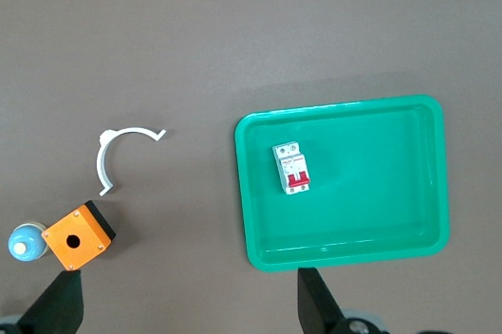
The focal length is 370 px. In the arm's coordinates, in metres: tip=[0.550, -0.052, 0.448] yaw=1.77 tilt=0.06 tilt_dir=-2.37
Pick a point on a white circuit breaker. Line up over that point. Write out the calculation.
White circuit breaker: pixel (290, 159)
Spot straight below the gripper: (213, 159)
Offset right in the picture ≈ 0.117 m
Offset up in the picture ≈ 0.005 m
Picture right, in the arm's axes = (cos(yaw), sin(yaw)) = (cos(1.77), sin(1.77)) = (-0.198, 0.980)
Picture up, in the arm's axes = (-sin(yaw), cos(yaw)) = (-0.980, -0.198)
Move = offset right * picture right + offset up * picture up = 0.117 * (-0.198, 0.980) + 0.005 * (-0.980, -0.198) = (-0.028, 0.114) m
New position = tip + move = (0.550, -0.052) + (-0.028, 0.114) = (0.522, 0.062) m
Length of the move = sqrt((-0.028)^2 + 0.114^2) = 0.117 m
Lined up before moving (within 0.02 m)? 0.117 >= 0.02, so no
